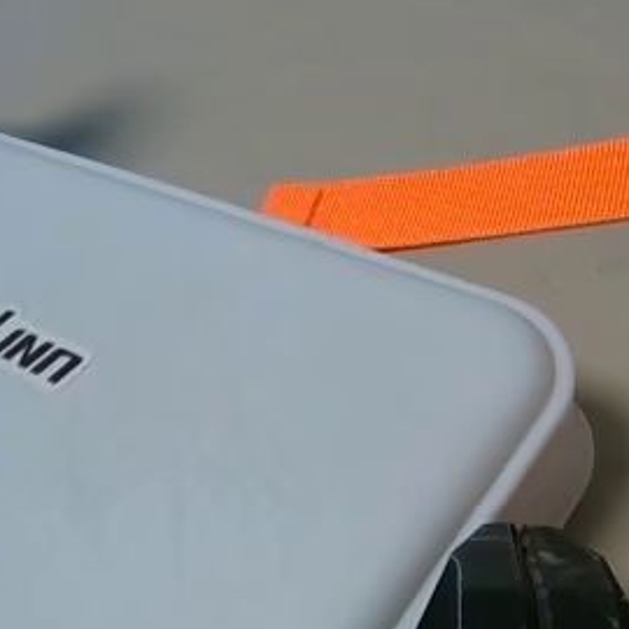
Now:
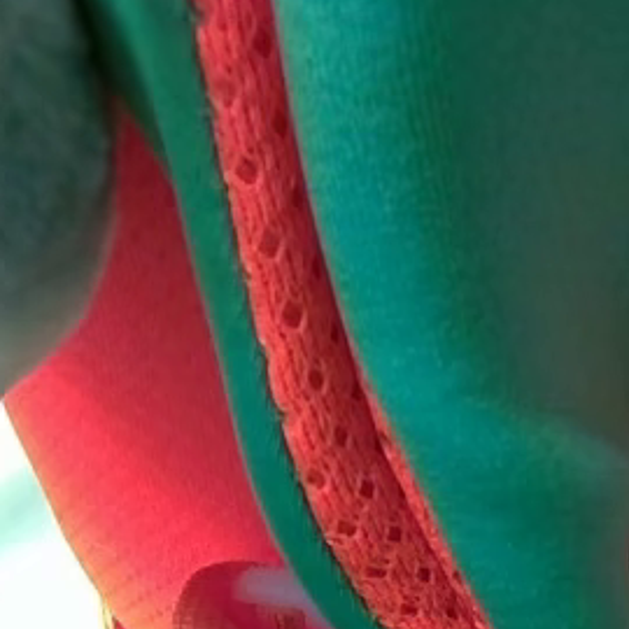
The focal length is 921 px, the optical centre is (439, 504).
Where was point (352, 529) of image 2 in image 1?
out of view
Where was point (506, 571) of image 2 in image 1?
out of view
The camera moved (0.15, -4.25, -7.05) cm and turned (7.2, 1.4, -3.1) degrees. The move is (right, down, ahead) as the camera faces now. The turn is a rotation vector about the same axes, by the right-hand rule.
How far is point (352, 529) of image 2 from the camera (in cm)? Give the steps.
Same point in image 1: out of view, so can't triangulate
Depth by eye ≈ 7.9 cm
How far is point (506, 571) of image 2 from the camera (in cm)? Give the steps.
Same point in image 1: out of view, so can't triangulate
Depth by eye ≈ 7.5 cm
